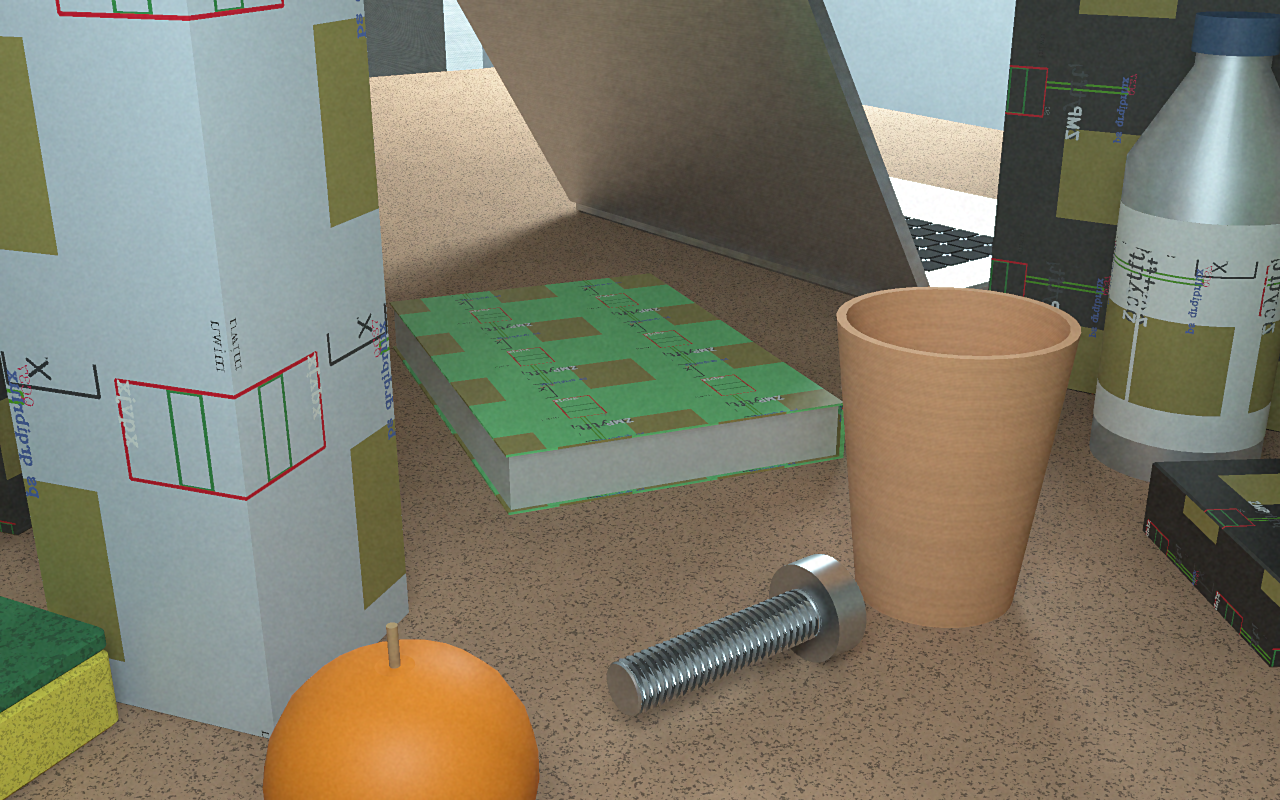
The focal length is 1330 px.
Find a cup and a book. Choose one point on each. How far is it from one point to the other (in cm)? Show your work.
Cup: pixel (948, 443), depth ≈ 38.7 cm
Book: pixel (607, 391), depth ≈ 54.5 cm
Difference across the image ≈ 10.4 cm
Depth difference = 54.5 - 38.7 = 15.8 cm
Straight-line distance = √(difference across the image² + depth difference²) = √(10.4² + 15.8²) = 18.9 cm
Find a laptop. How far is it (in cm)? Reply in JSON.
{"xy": [728, 138], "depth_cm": 73.3}
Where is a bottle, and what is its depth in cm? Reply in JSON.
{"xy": [1197, 263], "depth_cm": 48.4}
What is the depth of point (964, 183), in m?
1.043
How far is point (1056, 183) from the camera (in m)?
0.588
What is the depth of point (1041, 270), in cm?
60.4
